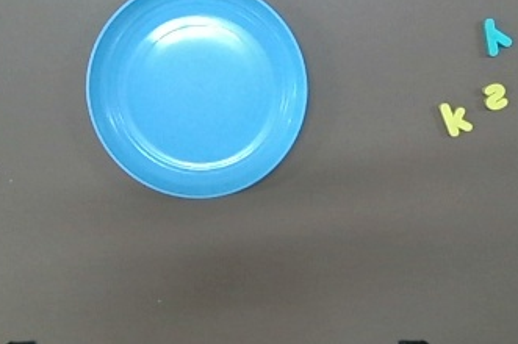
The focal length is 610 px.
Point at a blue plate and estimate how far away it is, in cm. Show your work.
Pixel: (196, 71)
Opposite edges: (119, 10), (275, 166)
Size in the image = √((275 − 119)² + (166 − 10)²) = 221 px
Real size ≈ 19.7 cm
Distance = focal length × real size / size in the image = 610 × 19.7 / 221 = 54.4 cm
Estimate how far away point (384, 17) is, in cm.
55.9
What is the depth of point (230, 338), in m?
0.601
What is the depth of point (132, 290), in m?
0.593
